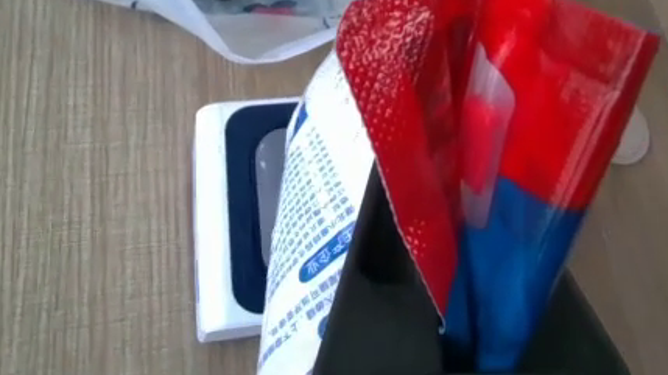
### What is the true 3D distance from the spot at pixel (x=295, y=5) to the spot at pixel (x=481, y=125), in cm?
26.0 centimeters

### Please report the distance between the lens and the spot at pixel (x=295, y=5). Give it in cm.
30.1 centimeters

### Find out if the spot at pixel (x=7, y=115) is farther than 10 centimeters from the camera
yep

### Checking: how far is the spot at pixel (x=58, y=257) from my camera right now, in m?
0.239 meters

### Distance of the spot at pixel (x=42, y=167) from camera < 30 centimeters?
yep

